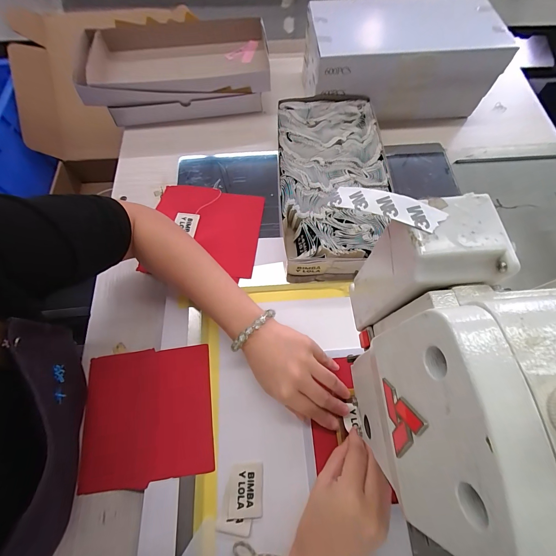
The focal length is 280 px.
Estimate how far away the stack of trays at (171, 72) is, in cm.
53.3
